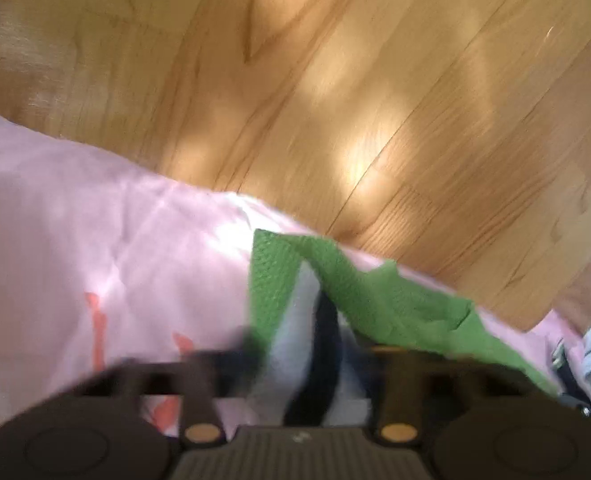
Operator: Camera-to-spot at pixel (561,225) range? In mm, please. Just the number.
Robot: 301
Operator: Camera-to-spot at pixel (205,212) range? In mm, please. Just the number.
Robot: 230
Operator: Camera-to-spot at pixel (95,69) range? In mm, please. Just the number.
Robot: 186
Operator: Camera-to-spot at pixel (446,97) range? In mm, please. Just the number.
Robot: 222
